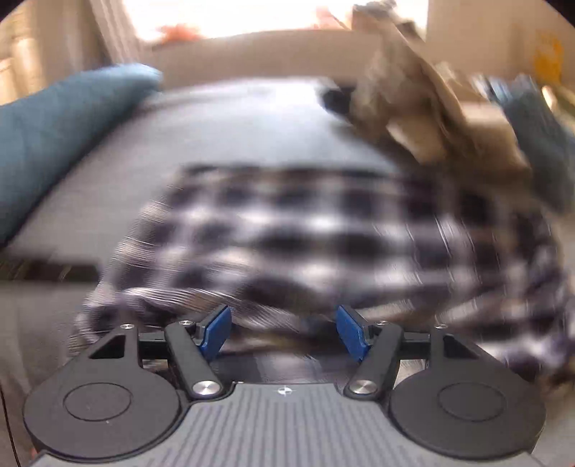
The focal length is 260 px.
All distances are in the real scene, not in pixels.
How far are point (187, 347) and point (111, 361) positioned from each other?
0.024 m

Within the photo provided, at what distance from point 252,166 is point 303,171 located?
68 mm

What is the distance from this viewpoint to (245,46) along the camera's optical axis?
108.4 cm

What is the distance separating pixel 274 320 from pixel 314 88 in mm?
564

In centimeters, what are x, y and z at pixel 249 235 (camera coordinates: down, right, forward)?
(-1.2, -3.3, 25.3)

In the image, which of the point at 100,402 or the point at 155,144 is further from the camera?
the point at 155,144

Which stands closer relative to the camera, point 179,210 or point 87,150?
point 179,210

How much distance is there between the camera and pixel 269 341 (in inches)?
7.22

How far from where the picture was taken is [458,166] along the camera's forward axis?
0.980 feet

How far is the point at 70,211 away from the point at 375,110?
489 millimetres

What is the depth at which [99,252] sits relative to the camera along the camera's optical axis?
0.859 feet

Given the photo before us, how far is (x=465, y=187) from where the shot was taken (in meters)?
0.270

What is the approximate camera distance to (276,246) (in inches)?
9.51

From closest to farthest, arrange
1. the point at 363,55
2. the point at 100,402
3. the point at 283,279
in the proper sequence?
1. the point at 100,402
2. the point at 283,279
3. the point at 363,55

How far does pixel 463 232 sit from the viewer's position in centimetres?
23.1

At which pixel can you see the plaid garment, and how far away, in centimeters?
[316,234], 24.8 centimeters

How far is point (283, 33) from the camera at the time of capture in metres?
1.020

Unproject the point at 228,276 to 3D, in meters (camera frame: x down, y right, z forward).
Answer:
(0.024, -0.048, 0.224)
